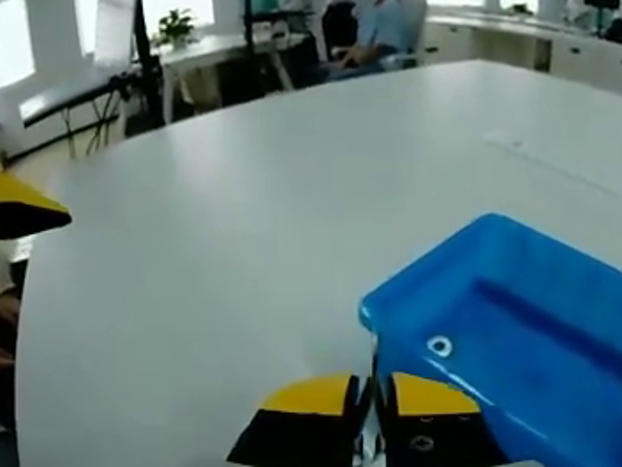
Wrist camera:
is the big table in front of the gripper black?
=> no, it's white
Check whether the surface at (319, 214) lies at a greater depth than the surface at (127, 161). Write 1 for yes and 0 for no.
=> 0
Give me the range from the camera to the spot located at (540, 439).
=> That's 10.9 centimeters.
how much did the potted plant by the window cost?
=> can't tell from the photo
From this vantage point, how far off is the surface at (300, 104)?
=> The depth is 65.4 centimeters.
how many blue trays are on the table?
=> There is one blue tray on the table.
